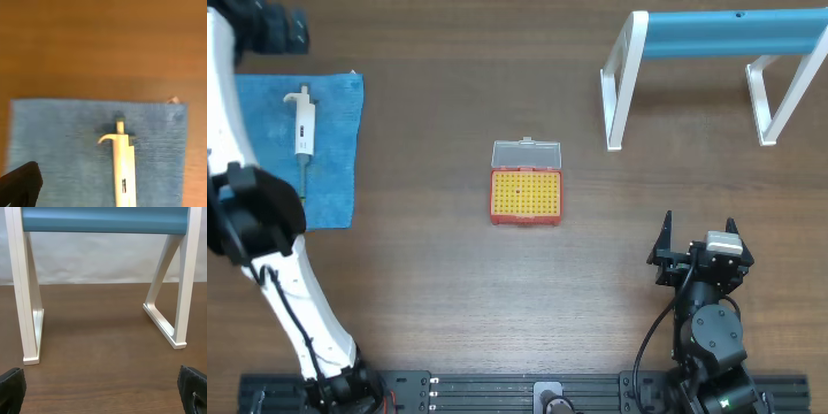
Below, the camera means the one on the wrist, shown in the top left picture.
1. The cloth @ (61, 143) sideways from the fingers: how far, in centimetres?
Left by 11.5 centimetres
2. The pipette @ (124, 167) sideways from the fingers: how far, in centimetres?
Left by 1.0 centimetres
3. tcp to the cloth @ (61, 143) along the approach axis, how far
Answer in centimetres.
16.2 centimetres
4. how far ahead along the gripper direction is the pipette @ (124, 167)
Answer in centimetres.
12.8 centimetres
